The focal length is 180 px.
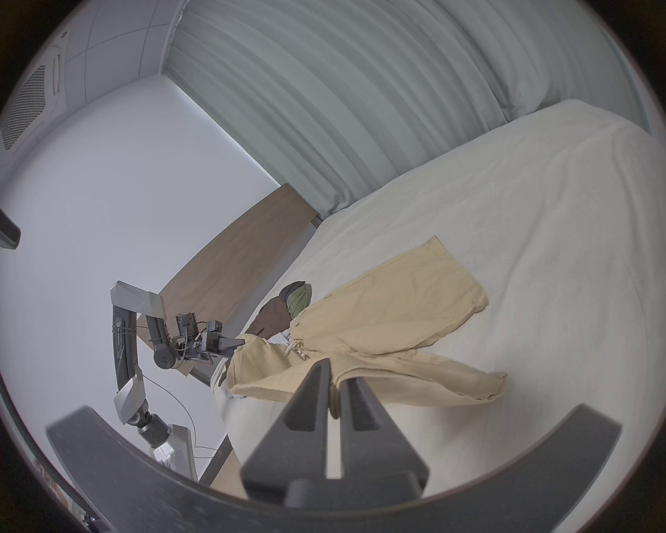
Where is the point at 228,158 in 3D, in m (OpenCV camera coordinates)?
(-0.857, -0.895, 1.209)

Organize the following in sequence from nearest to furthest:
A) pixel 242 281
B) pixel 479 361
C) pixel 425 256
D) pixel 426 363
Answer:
pixel 479 361 → pixel 426 363 → pixel 425 256 → pixel 242 281

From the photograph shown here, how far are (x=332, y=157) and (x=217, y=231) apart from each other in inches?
37.17

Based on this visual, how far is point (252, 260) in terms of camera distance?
3.666 feet

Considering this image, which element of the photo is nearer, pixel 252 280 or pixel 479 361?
pixel 479 361

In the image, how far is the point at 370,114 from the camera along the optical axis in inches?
33.41

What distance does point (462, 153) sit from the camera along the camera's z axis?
644 millimetres

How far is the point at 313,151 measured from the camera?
46.50 inches

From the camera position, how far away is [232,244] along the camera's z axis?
1068 mm

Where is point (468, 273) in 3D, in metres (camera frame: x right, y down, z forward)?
(0.228, 0.010, 0.259)

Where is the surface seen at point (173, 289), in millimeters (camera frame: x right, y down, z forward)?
(-882, 121, 791)

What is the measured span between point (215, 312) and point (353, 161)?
4.247 feet

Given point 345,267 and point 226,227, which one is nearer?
point 345,267

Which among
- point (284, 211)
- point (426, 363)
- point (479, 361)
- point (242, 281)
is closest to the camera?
point (479, 361)

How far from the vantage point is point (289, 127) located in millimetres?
1089

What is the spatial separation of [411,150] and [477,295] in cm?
105.0

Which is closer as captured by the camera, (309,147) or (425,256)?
(425,256)

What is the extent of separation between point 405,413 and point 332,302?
0.321m

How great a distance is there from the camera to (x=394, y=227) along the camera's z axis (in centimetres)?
58.9

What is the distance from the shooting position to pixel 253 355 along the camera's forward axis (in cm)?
32.5

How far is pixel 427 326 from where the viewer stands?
241mm

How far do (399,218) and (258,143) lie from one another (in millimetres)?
1302

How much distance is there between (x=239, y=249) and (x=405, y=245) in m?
1.015
